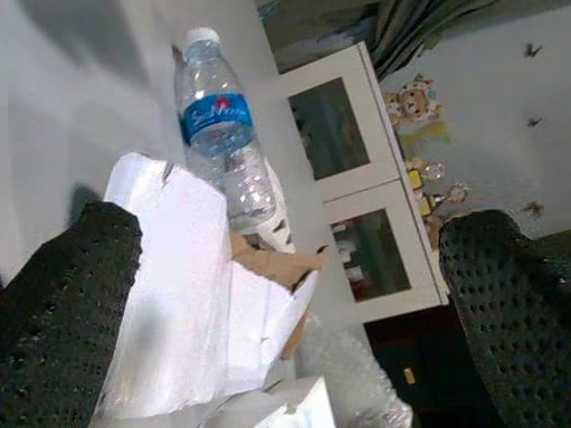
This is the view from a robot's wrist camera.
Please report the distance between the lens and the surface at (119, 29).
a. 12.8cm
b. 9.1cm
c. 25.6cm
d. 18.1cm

c. 25.6cm

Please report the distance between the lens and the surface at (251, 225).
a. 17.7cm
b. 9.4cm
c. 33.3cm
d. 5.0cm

c. 33.3cm

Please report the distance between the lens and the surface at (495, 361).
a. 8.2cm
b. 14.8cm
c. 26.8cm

a. 8.2cm

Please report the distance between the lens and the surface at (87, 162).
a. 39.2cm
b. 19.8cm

b. 19.8cm

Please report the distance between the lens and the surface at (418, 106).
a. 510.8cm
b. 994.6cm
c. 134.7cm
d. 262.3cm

c. 134.7cm

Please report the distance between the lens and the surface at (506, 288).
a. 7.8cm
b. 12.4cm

a. 7.8cm

